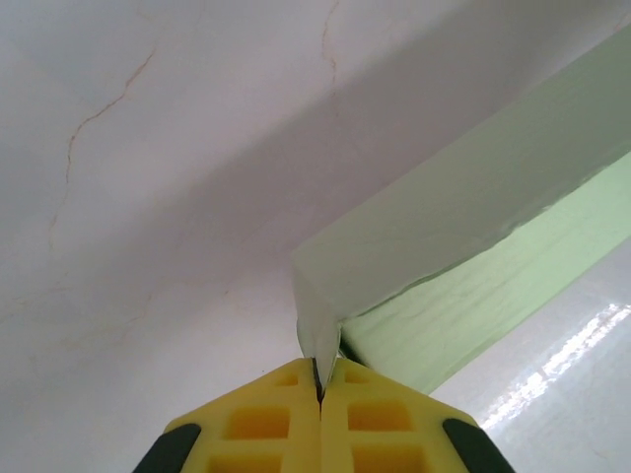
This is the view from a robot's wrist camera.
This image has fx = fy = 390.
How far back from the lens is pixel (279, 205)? Depth: 0.215 metres.
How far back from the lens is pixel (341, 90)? Depth: 0.222 metres.
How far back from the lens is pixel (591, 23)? Depth: 0.222 metres.
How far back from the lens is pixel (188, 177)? Depth: 0.219 metres.
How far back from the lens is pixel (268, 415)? Depth: 0.072 metres.
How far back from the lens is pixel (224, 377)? Depth: 0.205 metres.
